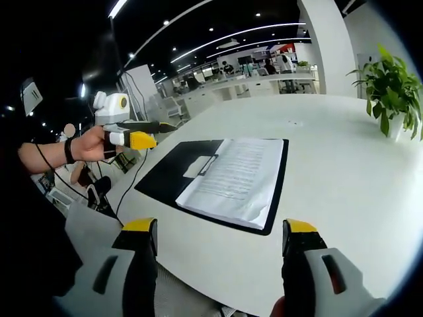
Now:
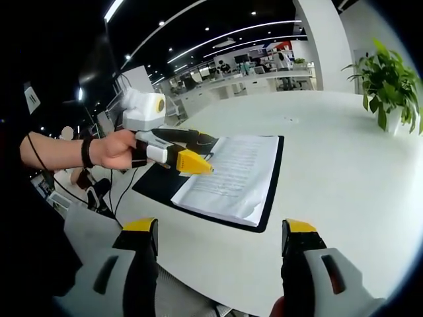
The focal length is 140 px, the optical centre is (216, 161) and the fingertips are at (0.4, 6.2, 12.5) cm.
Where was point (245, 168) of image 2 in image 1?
[250, 171]
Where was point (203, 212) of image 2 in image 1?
[208, 214]
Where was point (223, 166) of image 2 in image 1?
[228, 169]
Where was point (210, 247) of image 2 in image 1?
[213, 249]
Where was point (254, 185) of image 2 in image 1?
[260, 188]
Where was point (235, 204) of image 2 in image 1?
[241, 207]
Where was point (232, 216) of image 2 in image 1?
[237, 219]
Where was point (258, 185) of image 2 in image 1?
[264, 188]
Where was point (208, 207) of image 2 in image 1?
[213, 209]
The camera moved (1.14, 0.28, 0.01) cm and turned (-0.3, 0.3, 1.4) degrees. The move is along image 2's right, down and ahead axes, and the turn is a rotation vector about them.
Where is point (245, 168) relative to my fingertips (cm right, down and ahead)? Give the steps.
In image 1: (250, 171)
Lens distortion: small
Without the rotation = (250, 171) rotated by (0.3, -0.3, -1.4) degrees = (249, 169)
Shift in x = 249 - 245 = 4 px, too small to triangulate
Depth by eye ≈ 33.5 cm
Right of the camera = (x - centre x) · depth / focal length = (245 - 216) · 33.5 / 140 = 6.9 cm
Down from the camera = (y - centre y) · depth / focal length = (168 - 161) · 33.5 / 140 = 1.7 cm
Offset = (right, down, depth) - fingertips = (6.9, 1.7, 33.5) - (0.4, 6.2, 12.5) = (6.5, -4.5, 21.0) cm
Is that point where the fingertips would close? no
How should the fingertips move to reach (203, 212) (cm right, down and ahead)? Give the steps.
In image 1: (208, 214)
Lens distortion: small
Without the rotation = (208, 214) rotated by (0.3, -0.3, -1.4) degrees = (209, 213)
Shift in x = 209 - 203 = 6 px, too small to triangulate
Depth by eye ≈ 27.2 cm
Right of the camera ≈ -2.6 cm
Down from the camera ≈ 10.4 cm
Offset = (right, down, depth) - fingertips = (-2.6, 10.4, 27.2) - (0.4, 6.2, 12.5) = (-3.0, 4.2, 14.7) cm
Is that point where the fingertips would close? no
